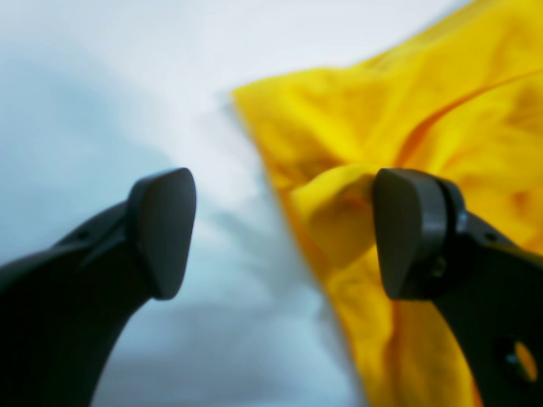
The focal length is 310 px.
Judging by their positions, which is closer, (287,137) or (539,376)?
(539,376)

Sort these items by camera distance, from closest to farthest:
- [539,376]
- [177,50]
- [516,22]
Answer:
1. [539,376]
2. [516,22]
3. [177,50]

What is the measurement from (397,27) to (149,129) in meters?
0.13

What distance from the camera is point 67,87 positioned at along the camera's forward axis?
0.18 m

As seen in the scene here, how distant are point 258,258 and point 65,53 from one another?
0.513 feet

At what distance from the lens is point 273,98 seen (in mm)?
134

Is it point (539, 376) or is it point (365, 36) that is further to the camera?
point (365, 36)

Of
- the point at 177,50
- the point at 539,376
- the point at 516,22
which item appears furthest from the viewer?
the point at 177,50

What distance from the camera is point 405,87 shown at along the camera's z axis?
122 mm

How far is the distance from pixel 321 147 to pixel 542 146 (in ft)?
0.28

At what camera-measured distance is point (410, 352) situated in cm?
12.2

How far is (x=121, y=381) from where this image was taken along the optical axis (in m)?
0.18

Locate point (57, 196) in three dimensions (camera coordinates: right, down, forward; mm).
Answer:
(-121, -4, 183)

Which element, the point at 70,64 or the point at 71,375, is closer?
the point at 71,375

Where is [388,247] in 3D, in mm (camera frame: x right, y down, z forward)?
(35, 13, 89)

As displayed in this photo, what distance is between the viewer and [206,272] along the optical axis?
0.514ft

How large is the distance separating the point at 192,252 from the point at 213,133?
0.199 ft

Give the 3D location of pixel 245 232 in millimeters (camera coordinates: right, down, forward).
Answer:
(-12, 14, 150)

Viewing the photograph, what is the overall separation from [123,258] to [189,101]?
10.2cm

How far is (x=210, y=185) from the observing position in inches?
6.06

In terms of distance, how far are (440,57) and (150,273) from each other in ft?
0.42

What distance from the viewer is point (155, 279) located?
3.22 inches

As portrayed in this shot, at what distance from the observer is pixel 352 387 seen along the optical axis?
0.450 feet
